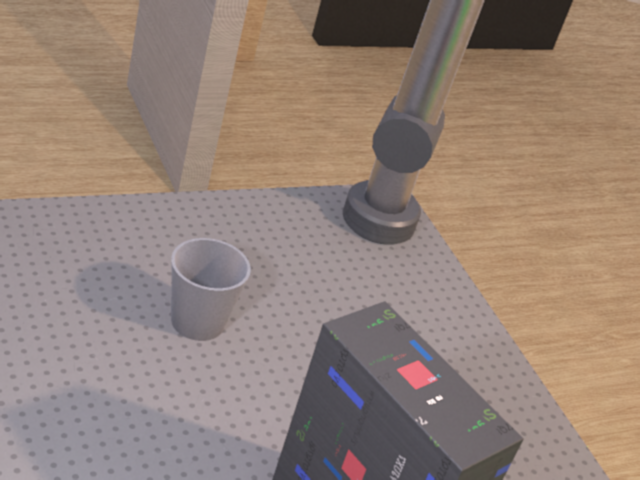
What's the depth to the spot at (398,99)?
Options: 85 cm | 127 cm | 57 cm
=> 127 cm
From where this photo was taken, how far away is the spot at (414,210)?
Options: 137 cm | 191 cm | 376 cm | 268 cm
=> 137 cm
So how much further back is the spot at (348,154) than the spot at (225,261), then?
Options: 184 cm | 292 cm
=> 184 cm
What's the front-to-back distance from the cup at (210,270) to the spot at (465,131), relative to the camera?
Options: 1753 cm | 424 cm | 208 cm | 862 cm
=> 208 cm
